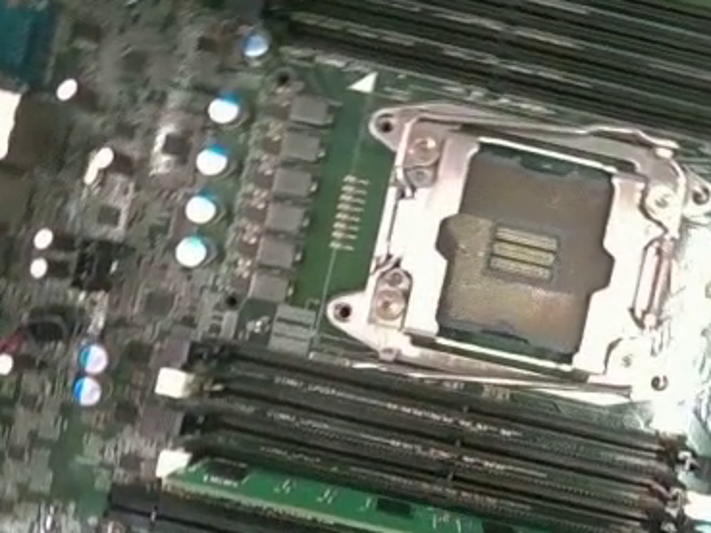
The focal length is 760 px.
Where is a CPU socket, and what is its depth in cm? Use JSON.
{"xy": [526, 245], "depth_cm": 21.9}
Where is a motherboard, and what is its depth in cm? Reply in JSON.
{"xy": [424, 226], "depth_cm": 21.4}
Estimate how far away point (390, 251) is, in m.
0.217
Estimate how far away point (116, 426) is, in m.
0.222
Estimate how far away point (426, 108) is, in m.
0.219
